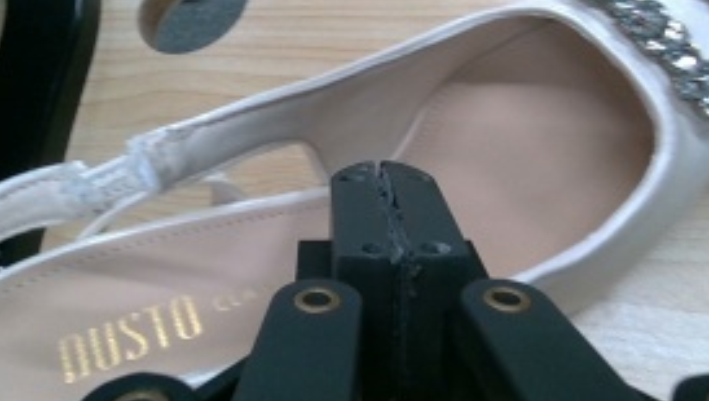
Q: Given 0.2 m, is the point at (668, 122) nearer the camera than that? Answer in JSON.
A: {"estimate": true}
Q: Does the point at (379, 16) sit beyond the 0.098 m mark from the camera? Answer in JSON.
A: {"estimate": true}
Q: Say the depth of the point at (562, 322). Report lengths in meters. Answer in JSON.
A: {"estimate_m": 0.071}
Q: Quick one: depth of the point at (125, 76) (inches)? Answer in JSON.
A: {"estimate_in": 8.7}
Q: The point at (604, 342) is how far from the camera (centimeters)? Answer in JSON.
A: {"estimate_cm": 15.1}
